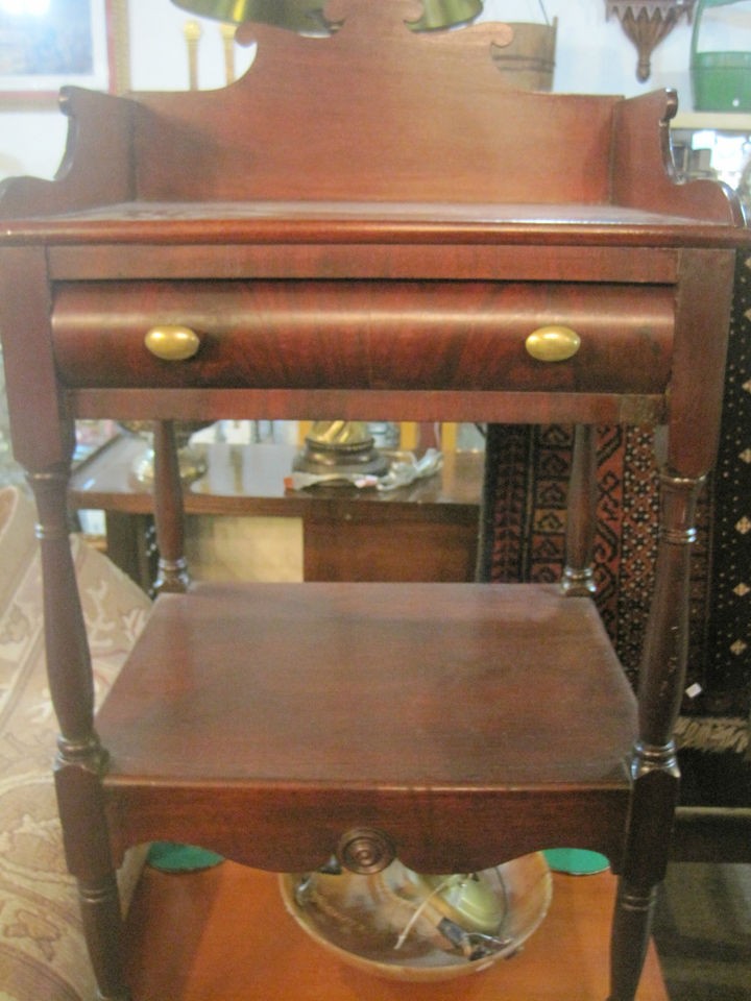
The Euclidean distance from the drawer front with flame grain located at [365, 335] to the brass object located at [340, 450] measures 2.8 feet.
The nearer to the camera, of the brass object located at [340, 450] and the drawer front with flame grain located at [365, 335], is the drawer front with flame grain.
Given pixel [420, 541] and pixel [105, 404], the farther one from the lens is pixel [420, 541].
